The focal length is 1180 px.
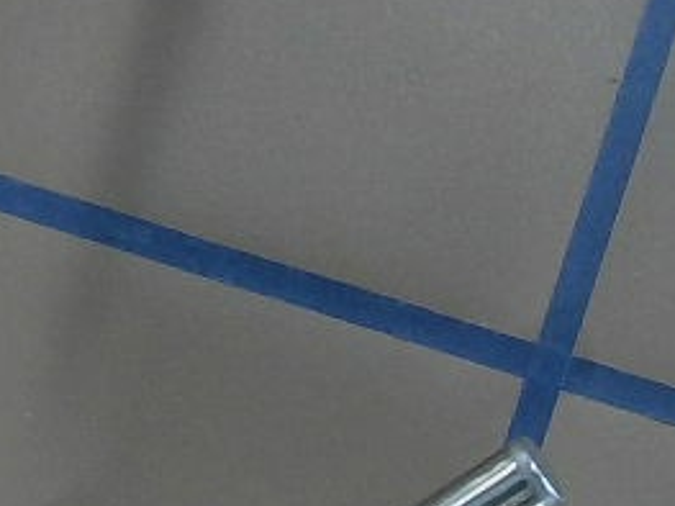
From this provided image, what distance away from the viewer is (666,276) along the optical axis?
0.313 metres

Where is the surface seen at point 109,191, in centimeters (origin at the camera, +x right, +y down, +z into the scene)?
(-6.2, -1.6, 33.7)

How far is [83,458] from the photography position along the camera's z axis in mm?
332

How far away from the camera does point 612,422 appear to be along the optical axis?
31.2 centimetres

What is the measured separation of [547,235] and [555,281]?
13mm

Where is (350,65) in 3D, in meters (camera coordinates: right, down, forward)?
(0.004, -0.051, 0.331)

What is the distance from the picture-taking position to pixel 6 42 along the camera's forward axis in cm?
34.5

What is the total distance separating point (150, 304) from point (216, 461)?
0.047 meters

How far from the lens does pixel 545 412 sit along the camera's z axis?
1.032 ft

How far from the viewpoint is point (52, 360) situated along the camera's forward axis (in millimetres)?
335

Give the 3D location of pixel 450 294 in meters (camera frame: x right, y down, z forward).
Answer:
(0.031, 0.011, 0.321)

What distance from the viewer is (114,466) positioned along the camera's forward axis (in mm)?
330

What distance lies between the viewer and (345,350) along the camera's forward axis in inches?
12.75

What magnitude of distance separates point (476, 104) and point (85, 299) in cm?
12.0

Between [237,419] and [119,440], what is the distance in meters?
0.033

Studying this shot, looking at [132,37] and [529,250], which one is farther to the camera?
[132,37]

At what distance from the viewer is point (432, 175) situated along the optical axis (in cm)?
32.5

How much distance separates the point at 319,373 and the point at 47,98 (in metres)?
0.107

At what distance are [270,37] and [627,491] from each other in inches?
6.21
